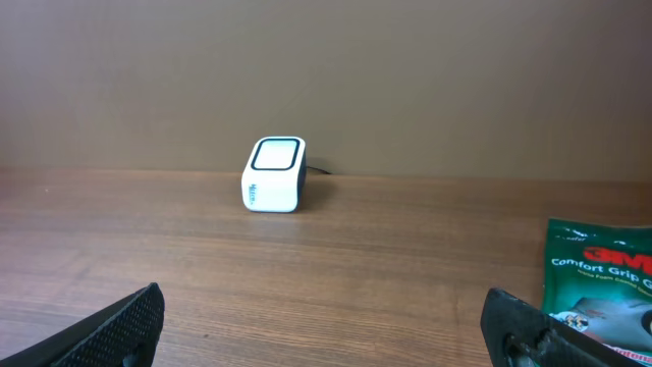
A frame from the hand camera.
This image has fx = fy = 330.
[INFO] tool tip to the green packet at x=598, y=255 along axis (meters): 0.23
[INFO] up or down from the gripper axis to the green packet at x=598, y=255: down
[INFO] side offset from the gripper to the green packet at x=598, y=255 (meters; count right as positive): 0.31
